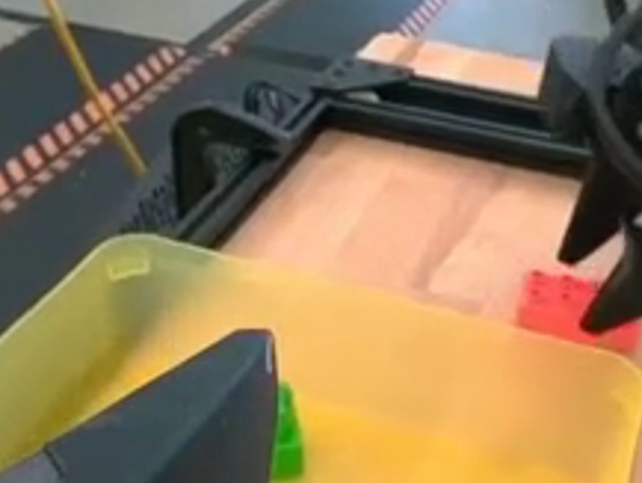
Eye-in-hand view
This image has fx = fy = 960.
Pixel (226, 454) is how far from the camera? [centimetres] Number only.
9.0
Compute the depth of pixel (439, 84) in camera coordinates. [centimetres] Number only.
71.1
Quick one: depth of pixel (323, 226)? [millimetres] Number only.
586
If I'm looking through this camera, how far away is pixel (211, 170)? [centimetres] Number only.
63.1
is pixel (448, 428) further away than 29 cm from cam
yes
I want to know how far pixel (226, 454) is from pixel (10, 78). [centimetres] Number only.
276.2
